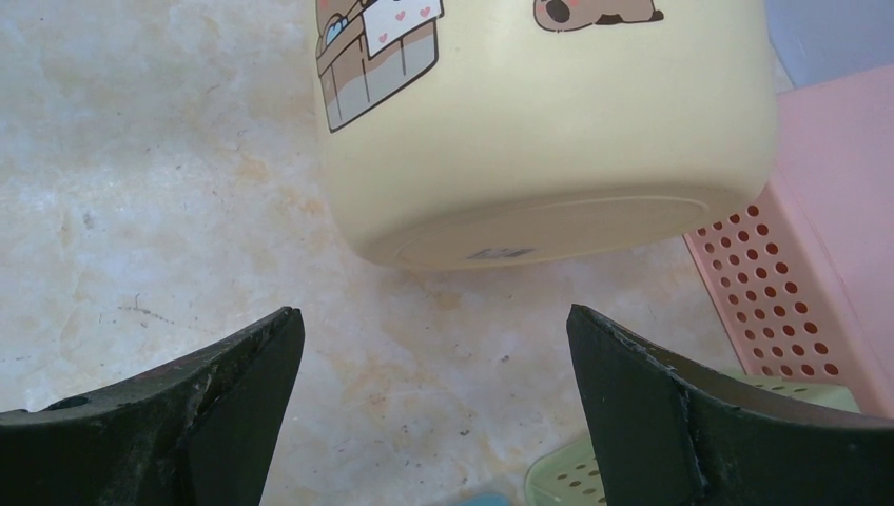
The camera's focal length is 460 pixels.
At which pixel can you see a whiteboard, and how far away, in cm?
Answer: Not in frame
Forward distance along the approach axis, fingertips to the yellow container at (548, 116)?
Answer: Approximately 3.7 cm
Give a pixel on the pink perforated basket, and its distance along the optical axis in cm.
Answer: (812, 274), 30.2 cm
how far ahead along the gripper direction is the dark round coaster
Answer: Not in this picture
